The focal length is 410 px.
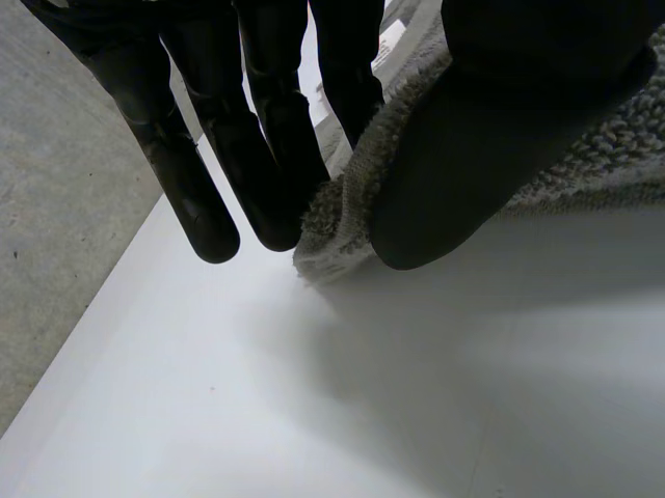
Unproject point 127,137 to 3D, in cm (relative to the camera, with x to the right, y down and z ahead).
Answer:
(-28.4, -15.9, 55.8)

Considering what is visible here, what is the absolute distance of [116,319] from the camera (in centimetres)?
42.3

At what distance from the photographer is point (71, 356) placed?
0.459 m

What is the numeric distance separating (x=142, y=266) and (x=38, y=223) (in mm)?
154

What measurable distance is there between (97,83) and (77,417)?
419mm

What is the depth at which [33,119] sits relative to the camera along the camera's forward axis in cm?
48.8

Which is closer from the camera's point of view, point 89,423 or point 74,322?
point 89,423

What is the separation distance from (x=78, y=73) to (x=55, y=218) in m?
0.190

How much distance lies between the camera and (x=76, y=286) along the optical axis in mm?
519

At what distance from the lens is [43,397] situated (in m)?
0.446

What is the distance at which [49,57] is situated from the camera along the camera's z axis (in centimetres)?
49.8

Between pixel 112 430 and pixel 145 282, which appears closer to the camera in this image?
pixel 112 430

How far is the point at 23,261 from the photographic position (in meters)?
0.483

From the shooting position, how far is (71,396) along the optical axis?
38.8 centimetres

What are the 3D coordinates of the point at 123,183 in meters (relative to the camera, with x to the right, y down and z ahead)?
(-0.288, -0.095, 0.555)

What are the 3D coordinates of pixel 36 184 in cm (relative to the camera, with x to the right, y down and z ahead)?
(-36.0, -8.3, 49.0)

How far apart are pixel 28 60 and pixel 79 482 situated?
47.8 cm

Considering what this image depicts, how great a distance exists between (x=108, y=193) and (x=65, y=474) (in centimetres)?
35.7

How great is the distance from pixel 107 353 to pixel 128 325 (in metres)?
0.033

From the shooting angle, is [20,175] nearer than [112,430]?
No

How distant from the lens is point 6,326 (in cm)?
47.3
